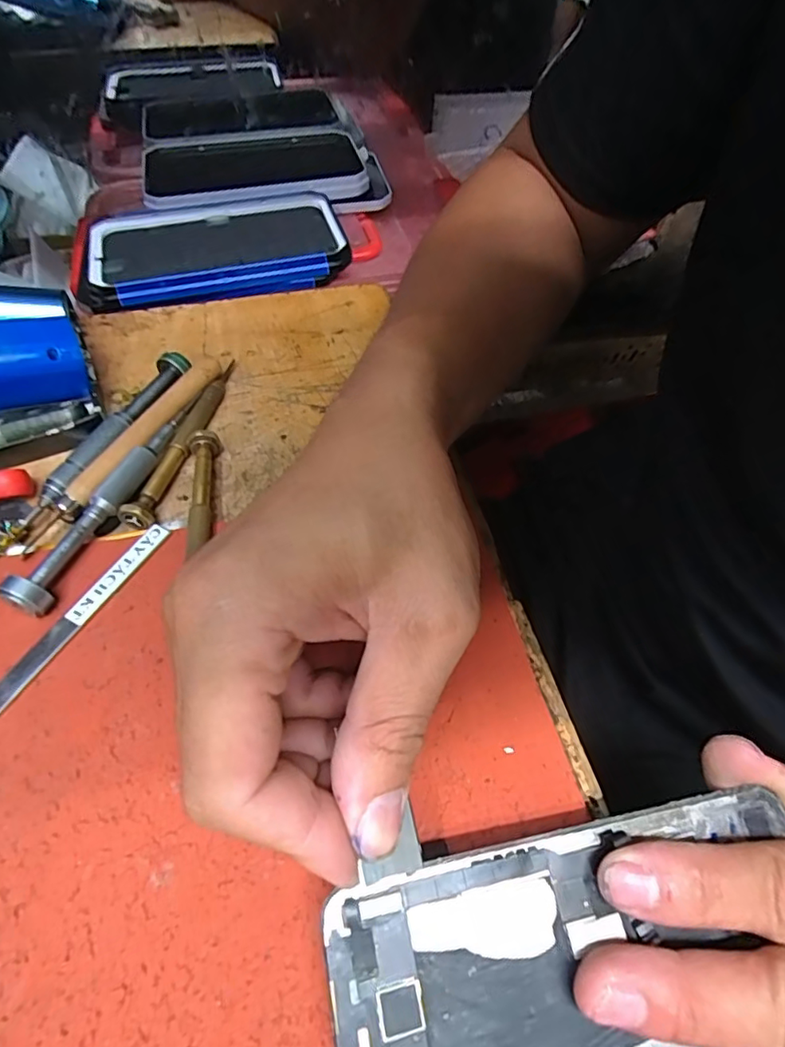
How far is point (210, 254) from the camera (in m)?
0.374
